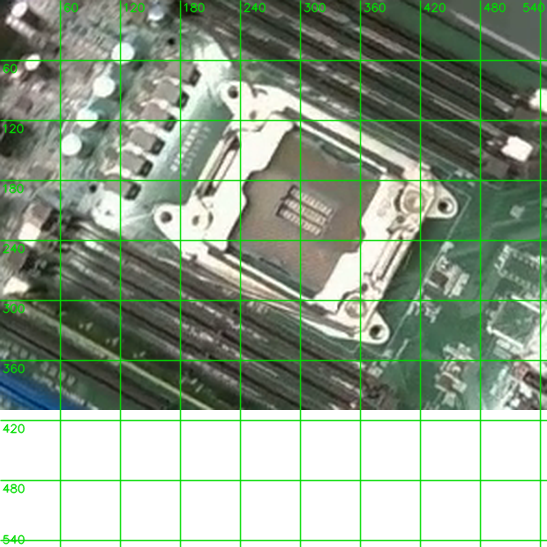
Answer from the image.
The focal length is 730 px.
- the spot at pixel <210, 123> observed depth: 29 cm
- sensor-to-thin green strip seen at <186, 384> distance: 29 cm
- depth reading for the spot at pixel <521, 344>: 28 cm
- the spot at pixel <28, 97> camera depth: 30 cm
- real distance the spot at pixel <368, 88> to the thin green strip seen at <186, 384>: 14 cm
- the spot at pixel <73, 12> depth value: 30 cm
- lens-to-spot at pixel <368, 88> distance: 29 cm
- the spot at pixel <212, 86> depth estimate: 29 cm
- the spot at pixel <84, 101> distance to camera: 30 cm
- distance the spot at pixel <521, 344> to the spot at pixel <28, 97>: 22 cm
